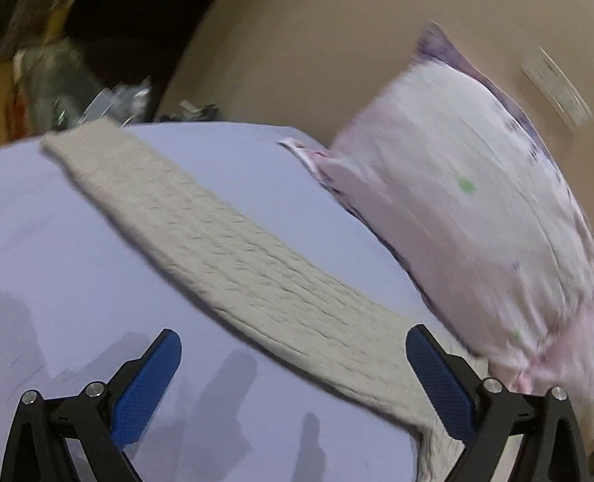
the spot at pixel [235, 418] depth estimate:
11.6 cm.
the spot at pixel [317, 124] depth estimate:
57.0 cm.
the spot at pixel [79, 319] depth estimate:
10.0 cm.
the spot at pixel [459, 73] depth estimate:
32.6 cm.
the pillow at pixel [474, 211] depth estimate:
27.7 cm.
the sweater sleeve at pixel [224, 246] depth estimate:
18.1 cm.
